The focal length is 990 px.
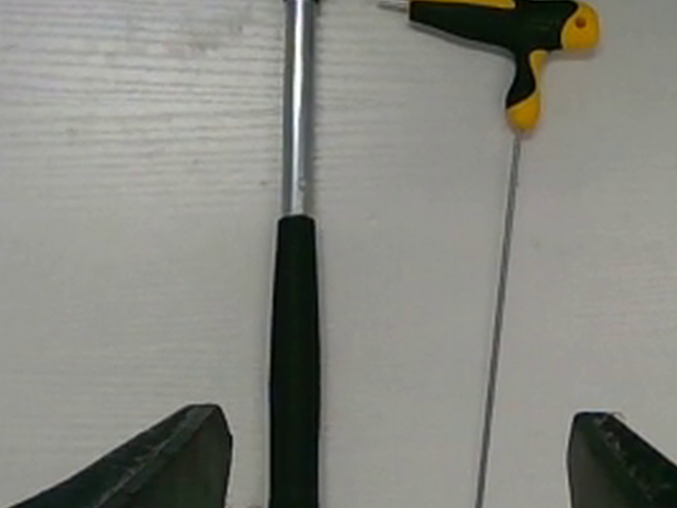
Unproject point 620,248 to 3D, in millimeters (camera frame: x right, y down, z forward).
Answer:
(116, -2, 400)

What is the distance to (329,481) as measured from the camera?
387 millimetres

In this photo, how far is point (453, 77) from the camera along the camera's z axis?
1.326 feet

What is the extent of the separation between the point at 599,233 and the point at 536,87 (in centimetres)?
6.5

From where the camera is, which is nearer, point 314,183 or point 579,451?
point 579,451

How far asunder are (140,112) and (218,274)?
0.230 ft

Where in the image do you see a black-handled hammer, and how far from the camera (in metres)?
(296, 304), 0.382 metres

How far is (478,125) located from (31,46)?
0.582ft

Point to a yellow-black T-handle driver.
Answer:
(501,304)

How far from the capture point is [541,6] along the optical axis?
395 millimetres

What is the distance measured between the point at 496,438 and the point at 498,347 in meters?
0.037

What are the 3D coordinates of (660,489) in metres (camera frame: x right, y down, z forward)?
(0.035, 0.025, 0.103)

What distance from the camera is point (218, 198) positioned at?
396 mm

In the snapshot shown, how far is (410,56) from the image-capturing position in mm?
404

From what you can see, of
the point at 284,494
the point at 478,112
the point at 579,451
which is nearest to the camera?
the point at 579,451

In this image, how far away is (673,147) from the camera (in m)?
0.404

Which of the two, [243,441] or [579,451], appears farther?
[243,441]

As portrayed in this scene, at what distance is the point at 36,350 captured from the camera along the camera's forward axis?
0.389 m

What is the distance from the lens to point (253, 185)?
39.7cm
